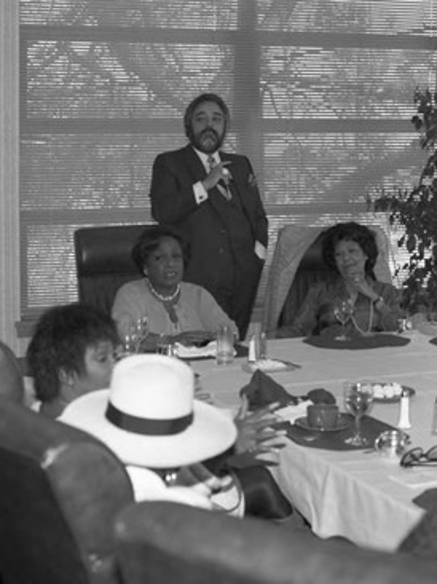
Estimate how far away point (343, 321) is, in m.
4.277
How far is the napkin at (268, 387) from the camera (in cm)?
329.9
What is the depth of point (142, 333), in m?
3.908
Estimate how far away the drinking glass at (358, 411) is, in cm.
290.0
